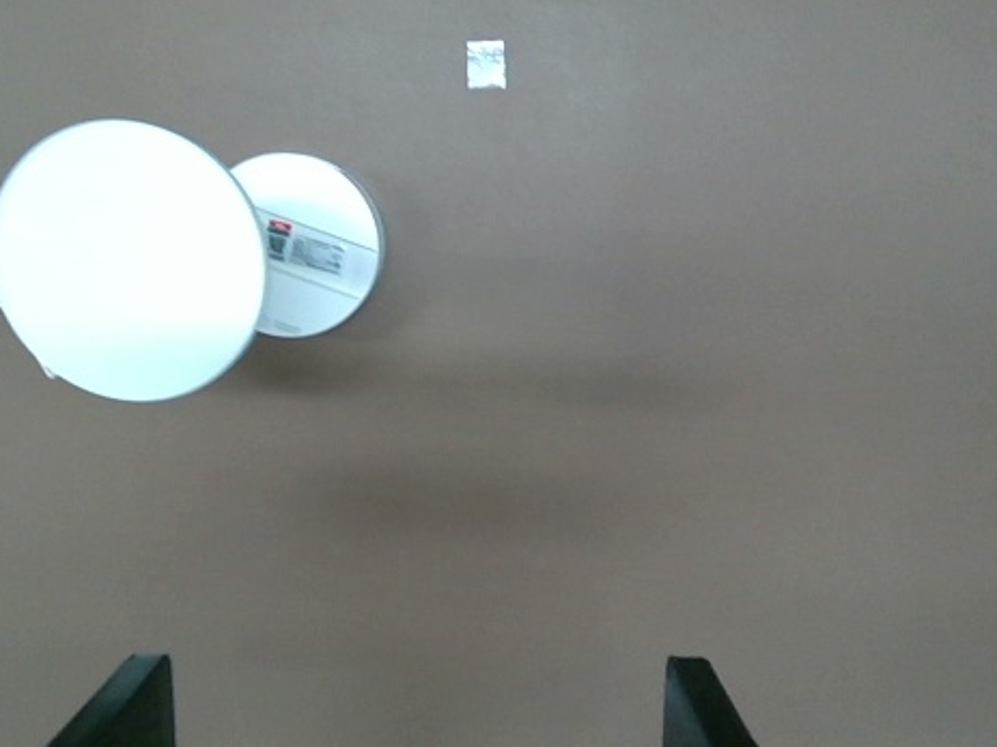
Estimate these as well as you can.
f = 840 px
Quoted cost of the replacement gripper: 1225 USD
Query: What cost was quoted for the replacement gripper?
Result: 1225 USD
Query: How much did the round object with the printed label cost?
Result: I can't tell what it cost from the photo.
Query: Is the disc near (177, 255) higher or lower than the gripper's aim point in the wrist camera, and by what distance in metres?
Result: 0.089 m up
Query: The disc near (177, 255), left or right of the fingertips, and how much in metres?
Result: 0.112 m to the left
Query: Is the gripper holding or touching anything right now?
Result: No, nothing
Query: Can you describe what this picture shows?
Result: A plain brownish-grey surface has two round white-topped objects at the left, the smaller one bearing a printed label, with a small shiny square near the top and two dark gripper fingers at the bottom edge.
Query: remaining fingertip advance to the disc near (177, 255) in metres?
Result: approx. 0.188 m
